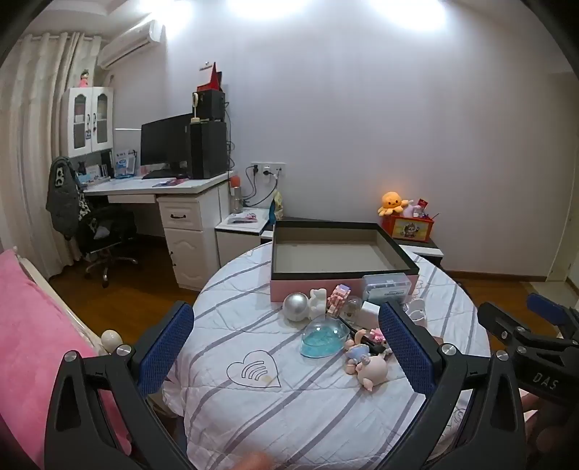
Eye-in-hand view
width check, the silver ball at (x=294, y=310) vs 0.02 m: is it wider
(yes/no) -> Yes.
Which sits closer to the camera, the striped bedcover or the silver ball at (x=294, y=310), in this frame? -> Closer: the striped bedcover
